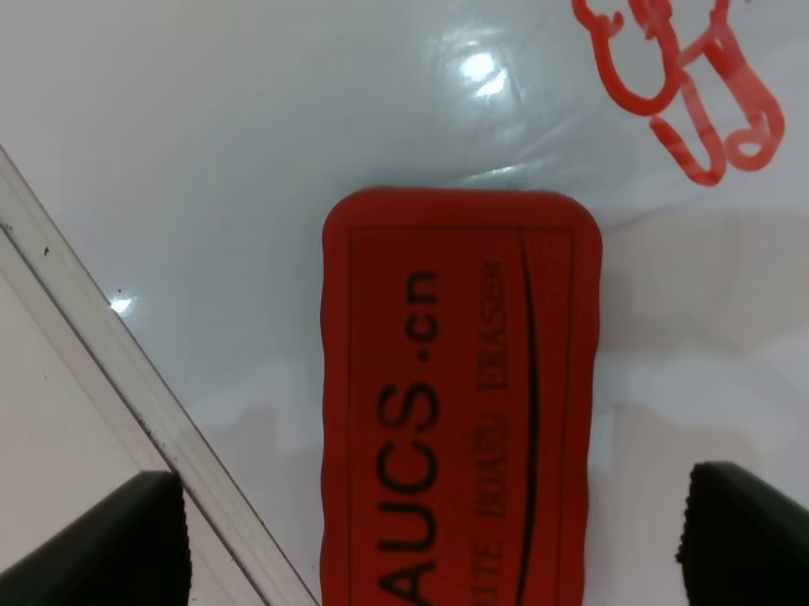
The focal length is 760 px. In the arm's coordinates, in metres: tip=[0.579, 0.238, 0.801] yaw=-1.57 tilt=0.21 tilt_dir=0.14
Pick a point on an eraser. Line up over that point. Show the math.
Eraser: at (460, 393)
Where the gripper would land: (432, 416)
Offset right in the picture ≈ 0.006 m
Offset up in the picture ≈ 0.005 m
Picture right, in the arm's axes = (cos(yaw), sin(yaw)) = (cos(-1.57), sin(-1.57)) = (0.001, -1.000)
Picture up, in the arm's axes = (-sin(yaw), cos(yaw)) = (1.000, 0.001)
Move = offset right × picture right + offset up × picture up = 0.006 × (0.001, -1.000) + 0.005 × (1.000, 0.001) = (0.005, -0.006) m
Target = tip + move = (0.579, 0.238) + (0.005, -0.006) = (0.584, 0.232) m
Distance to move = √(0.005² + (-0.006)²) = 0.008 m
Lined up already (within 0.02 m)? 0.008 < 0.02, so yes
